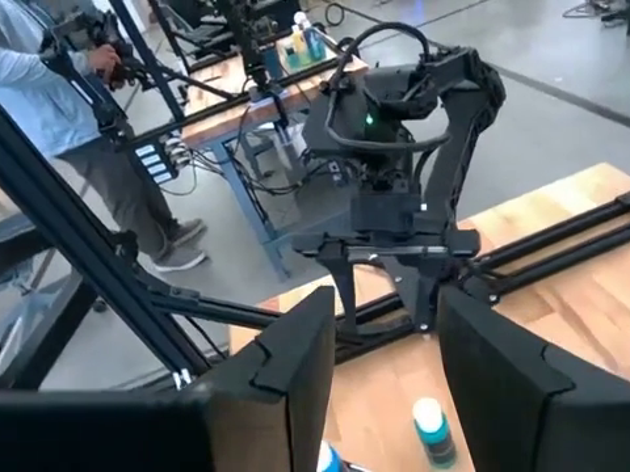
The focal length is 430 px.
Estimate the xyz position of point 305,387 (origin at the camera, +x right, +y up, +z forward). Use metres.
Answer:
(-0.001, -0.024, 0.069)

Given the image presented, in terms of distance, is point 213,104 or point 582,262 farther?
point 213,104

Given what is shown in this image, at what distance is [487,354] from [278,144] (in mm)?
2905

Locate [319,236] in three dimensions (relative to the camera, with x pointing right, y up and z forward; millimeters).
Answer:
(5, -1, 420)

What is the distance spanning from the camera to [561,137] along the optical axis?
2276 mm

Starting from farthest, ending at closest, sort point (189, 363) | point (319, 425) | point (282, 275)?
point (282, 275) > point (189, 363) > point (319, 425)

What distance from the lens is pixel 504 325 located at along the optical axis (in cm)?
7.8

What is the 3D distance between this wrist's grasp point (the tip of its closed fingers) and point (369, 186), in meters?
0.311

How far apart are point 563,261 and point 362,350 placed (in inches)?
12.71

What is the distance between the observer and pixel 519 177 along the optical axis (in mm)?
2127

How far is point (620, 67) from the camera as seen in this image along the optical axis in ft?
8.636

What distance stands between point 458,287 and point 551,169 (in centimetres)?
185.3

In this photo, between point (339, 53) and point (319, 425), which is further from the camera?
point (339, 53)

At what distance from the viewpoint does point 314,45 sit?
1.836 m

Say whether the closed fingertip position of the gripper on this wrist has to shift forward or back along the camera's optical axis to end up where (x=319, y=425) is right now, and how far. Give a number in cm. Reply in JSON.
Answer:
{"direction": "back", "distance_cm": 2.4}

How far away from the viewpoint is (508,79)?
9.969ft

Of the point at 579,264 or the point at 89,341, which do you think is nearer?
the point at 579,264

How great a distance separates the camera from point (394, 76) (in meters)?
0.431

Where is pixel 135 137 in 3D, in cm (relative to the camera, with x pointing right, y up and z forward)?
(-72.2, 40.3, 178.6)

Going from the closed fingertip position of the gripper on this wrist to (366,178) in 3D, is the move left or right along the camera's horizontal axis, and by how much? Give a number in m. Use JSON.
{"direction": "right", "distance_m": 0.031}

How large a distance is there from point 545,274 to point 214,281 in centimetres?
188.7

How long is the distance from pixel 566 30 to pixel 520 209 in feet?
11.740

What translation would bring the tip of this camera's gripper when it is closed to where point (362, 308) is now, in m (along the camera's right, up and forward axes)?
(0.055, -0.095, 0.550)

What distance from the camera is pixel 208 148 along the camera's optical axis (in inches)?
68.36

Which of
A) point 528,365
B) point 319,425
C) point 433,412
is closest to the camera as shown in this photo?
point 528,365

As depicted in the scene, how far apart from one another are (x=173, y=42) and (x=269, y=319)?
92.14 inches

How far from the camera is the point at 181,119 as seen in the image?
1782mm
